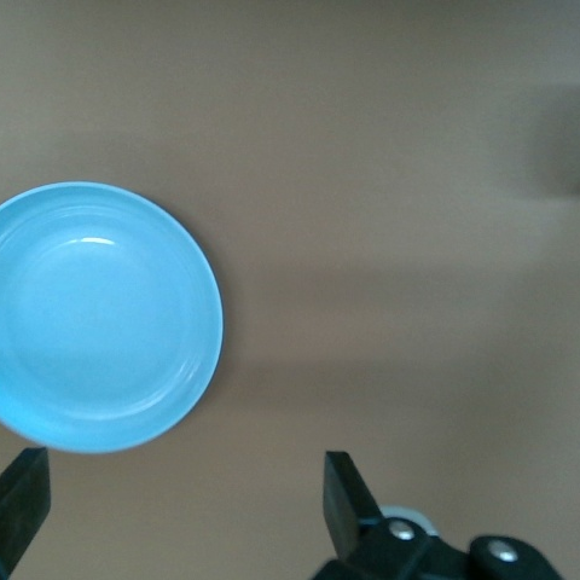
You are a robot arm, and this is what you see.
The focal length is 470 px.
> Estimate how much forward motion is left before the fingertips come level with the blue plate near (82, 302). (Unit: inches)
7.8 inches
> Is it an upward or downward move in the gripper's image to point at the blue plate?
Up
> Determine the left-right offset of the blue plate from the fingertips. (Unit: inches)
3.7 inches left
